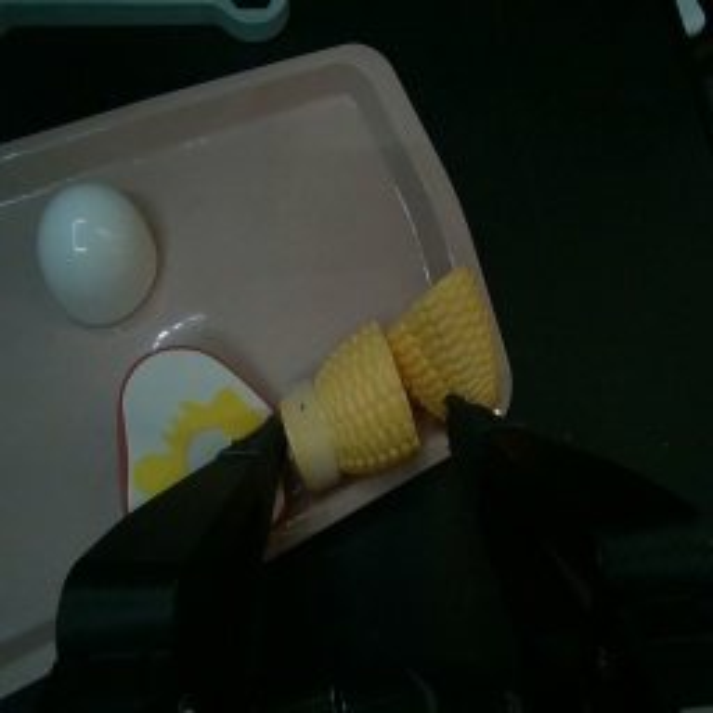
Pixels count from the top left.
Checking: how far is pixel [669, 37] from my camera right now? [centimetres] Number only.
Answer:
25.2
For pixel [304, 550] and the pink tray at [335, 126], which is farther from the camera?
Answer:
pink tray at [335, 126]
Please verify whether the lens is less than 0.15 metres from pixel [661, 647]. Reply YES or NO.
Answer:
YES.
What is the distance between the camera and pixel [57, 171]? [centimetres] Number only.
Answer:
17.7
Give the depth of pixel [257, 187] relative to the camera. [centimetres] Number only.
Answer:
19.0
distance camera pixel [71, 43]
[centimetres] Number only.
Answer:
19.7
